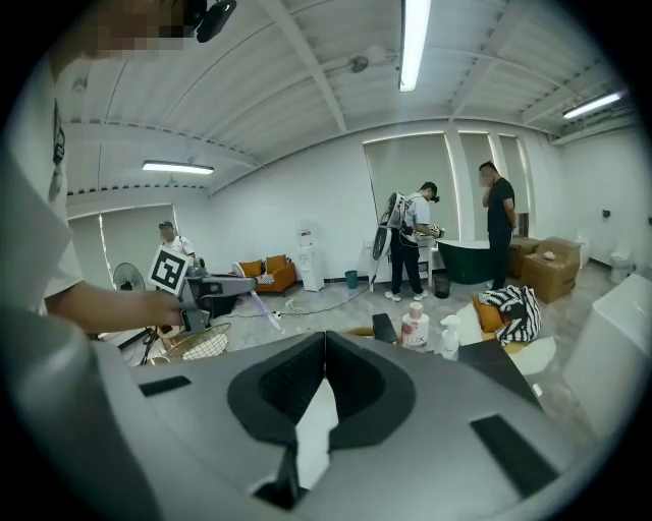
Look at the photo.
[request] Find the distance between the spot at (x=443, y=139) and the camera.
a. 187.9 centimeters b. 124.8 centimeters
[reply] a
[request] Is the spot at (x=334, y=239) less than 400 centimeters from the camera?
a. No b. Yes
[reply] b
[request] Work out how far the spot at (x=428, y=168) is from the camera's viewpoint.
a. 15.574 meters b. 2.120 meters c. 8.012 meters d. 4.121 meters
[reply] b
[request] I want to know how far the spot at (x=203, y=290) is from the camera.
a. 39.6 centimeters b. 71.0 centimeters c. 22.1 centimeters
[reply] c
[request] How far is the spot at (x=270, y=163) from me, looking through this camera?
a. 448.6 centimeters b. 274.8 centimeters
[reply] b
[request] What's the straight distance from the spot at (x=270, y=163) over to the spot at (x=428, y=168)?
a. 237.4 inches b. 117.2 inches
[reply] b
